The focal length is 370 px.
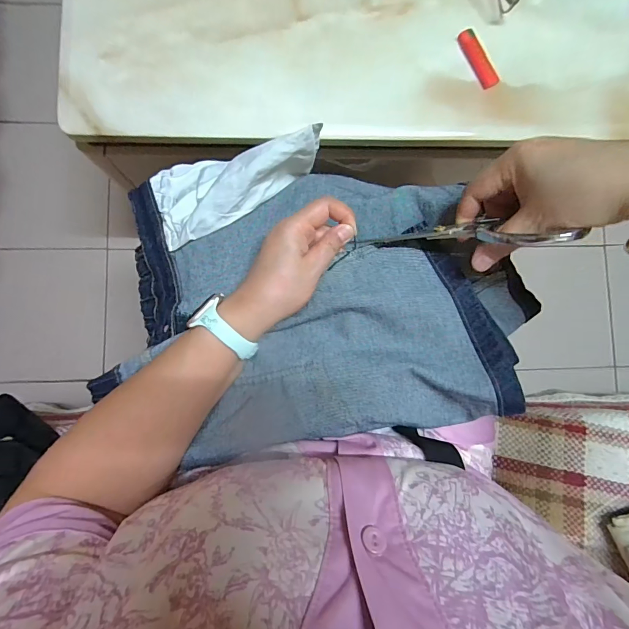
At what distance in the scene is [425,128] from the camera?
465 mm

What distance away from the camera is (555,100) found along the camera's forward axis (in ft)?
1.55

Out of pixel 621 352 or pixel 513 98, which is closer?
pixel 513 98

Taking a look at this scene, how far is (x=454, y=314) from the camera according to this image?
1.089 feet

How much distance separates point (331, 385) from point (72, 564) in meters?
0.21

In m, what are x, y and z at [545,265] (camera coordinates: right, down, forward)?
(0.628, -0.134, 1.014)

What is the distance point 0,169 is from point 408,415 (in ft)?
3.55

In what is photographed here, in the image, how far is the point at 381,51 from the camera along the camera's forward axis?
466 millimetres

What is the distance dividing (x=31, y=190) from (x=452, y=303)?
1028 mm

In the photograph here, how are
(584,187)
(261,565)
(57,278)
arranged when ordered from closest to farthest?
(261,565) → (584,187) → (57,278)

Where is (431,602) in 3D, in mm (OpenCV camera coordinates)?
(62, 151, 196)

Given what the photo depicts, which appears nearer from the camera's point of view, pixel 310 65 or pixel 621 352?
pixel 310 65

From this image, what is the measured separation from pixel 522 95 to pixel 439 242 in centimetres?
28.7

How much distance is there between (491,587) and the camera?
202 mm

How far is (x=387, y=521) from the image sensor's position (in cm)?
23.2

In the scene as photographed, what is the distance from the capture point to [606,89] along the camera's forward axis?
473mm

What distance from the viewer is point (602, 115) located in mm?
465

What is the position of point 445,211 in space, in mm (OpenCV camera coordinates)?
(128, -101, 364)

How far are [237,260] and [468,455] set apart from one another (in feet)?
1.06

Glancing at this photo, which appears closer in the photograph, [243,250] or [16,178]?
[243,250]

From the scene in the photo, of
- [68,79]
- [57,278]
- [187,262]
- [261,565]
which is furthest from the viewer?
[57,278]

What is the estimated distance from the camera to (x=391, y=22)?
1.561ft

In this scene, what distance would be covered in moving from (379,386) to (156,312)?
0.792 feet
